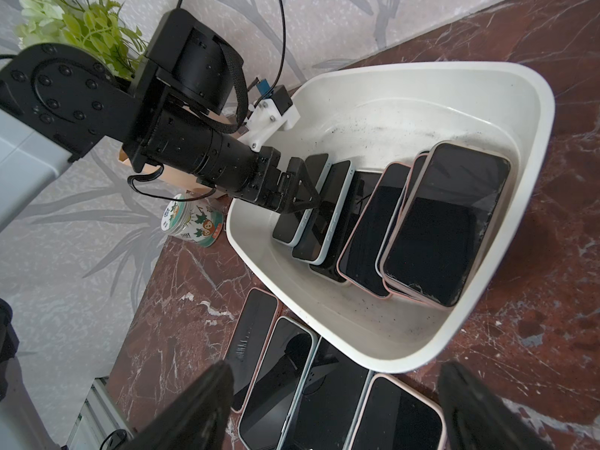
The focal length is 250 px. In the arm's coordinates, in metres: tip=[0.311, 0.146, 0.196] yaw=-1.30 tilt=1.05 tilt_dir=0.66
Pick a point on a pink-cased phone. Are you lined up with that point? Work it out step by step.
Pink-cased phone: at (394, 380)
Going straight down, the gripper lands at: (423, 368)
Offset right in the picture ≈ -0.051 m
Offset up in the picture ≈ -0.011 m
Picture right, in the arm's axes = (cos(yaw), sin(yaw)) = (cos(-1.30), sin(-1.30)) = (0.267, -0.964)
Picture up, in the arm's axes = (-sin(yaw), cos(yaw)) = (0.964, 0.267)
Move = offset right · picture right + offset up · picture up = -0.051 · (0.267, -0.964) + (-0.011) · (0.964, 0.267) = (-0.024, 0.046) m
Target = tip + move = (0.311, 0.146) + (-0.024, 0.046) = (0.287, 0.192) m
Length of the move = √((-0.024)² + 0.046²) = 0.052 m
Lined up (within 0.02 m)? 0.052 ≥ 0.02, so no
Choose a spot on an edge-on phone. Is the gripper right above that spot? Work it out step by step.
Edge-on phone: at (264, 424)
Going straight down, the gripper lands at: (423, 368)
Offset right in the picture ≈ -0.222 m
Offset up in the picture ≈ -0.061 m
Picture right, in the arm's axes = (cos(yaw), sin(yaw)) = (cos(-1.30), sin(-1.30)) = (0.267, -0.964)
Picture up, in the arm's axes = (-sin(yaw), cos(yaw)) = (0.964, 0.267)
Move = offset right · picture right + offset up · picture up = -0.222 · (0.267, -0.964) + (-0.061) · (0.964, 0.267) = (-0.118, 0.198) m
Target = tip + move = (0.311, 0.146) + (-0.118, 0.198) = (0.193, 0.344) m
Length of the move = √((-0.118)² + 0.198²) = 0.230 m
Lined up (within 0.02 m)? 0.230 ≥ 0.02, so no
